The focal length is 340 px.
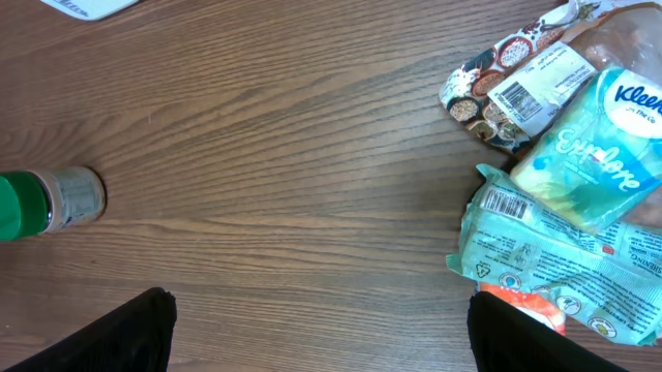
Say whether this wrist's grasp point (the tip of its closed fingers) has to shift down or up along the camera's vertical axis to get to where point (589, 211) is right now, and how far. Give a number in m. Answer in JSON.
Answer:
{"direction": "up", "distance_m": 0.021}

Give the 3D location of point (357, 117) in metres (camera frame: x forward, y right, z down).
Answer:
(0.279, 0.024, -0.056)

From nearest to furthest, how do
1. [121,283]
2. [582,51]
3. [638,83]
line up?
1. [638,83]
2. [582,51]
3. [121,283]

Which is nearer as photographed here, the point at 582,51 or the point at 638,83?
the point at 638,83

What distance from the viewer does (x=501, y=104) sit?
0.21 metres

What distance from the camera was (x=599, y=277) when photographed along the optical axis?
192 millimetres

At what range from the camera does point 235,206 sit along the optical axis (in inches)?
13.01

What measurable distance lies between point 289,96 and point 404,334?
9.10 inches

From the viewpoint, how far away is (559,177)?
0.18m

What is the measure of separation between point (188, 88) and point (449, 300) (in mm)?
309

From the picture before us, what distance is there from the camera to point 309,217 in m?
0.30

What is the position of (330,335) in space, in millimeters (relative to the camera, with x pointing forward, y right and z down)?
(314, 2, 142)

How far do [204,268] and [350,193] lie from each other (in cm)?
18.2

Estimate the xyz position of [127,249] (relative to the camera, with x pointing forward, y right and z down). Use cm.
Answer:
(38.8, -23.3, 7.6)

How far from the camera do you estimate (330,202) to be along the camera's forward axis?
0.974 ft

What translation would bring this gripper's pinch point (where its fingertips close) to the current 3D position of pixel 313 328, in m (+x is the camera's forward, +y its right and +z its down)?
(0.224, -0.013, 0.102)

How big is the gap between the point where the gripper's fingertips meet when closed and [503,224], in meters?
0.17

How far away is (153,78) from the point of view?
1.127 feet

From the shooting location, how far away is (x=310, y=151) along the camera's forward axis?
29.7 centimetres

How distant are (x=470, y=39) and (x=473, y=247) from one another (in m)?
0.15

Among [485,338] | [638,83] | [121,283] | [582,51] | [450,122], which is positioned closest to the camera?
[485,338]

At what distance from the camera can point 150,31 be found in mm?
337

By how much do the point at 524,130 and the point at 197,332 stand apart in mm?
369

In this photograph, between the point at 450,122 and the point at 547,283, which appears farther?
the point at 450,122

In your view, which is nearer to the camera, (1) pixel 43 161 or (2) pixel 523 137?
(2) pixel 523 137

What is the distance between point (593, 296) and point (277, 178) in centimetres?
24.3

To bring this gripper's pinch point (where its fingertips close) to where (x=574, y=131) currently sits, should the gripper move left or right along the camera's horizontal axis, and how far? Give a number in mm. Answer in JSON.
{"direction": "right", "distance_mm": 128}
